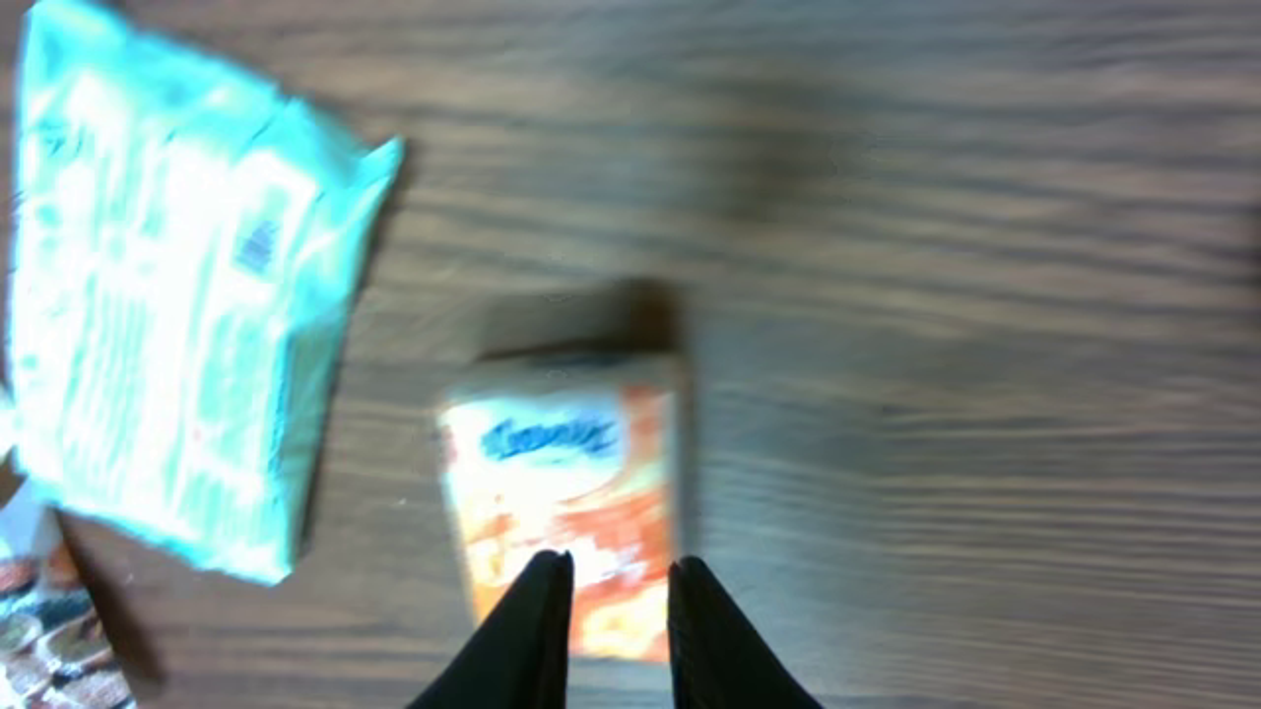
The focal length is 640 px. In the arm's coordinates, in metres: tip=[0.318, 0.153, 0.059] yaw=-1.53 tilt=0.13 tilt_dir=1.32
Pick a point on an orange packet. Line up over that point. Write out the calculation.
Orange packet: at (554, 424)
Where the gripper would land: (651, 444)
Error right in the image ~ -0.020 m
Error up in the image ~ 0.005 m
Image right, in the arm's axes = (cos(yaw), sin(yaw)) = (cos(-1.53), sin(-1.53)) = (0.041, -0.999)
Image up, in the arm's axes = (-sin(yaw), cos(yaw)) = (0.999, 0.041)
Move = error right * image right + error up * image up = -0.020 * (0.041, -0.999) + 0.005 * (0.999, 0.041) = (0.004, 0.020) m
Goal = tip + move = (0.318, 0.153) + (0.004, 0.020) = (0.322, 0.173) m
Distance to move = sqrt(0.004**2 + 0.020**2) = 0.02040 m
Lined up already (within 0.02 m)? 0.02040 >= 0.02, so no
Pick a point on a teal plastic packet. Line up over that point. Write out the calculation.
Teal plastic packet: at (203, 190)
Where the gripper would land: (651, 444)
Error right in the image ~ -0.096 m
Error up in the image ~ 0.049 m
Image right, in the arm's axes = (cos(yaw), sin(yaw)) = (cos(-1.53), sin(-1.53)) = (0.041, -0.999)
Image up, in the arm's axes = (-sin(yaw), cos(yaw)) = (0.999, 0.041)
Move = error right * image right + error up * image up = -0.096 * (0.041, -0.999) + 0.049 * (0.999, 0.041) = (0.045, 0.098) m
Goal = tip + move = (0.318, 0.153) + (0.045, 0.098) = (0.363, 0.251) m
Distance to move = sqrt(0.045**2 + 0.098**2) = 0.108 m
Lined up already (within 0.02 m)? 0.108 >= 0.02, so no
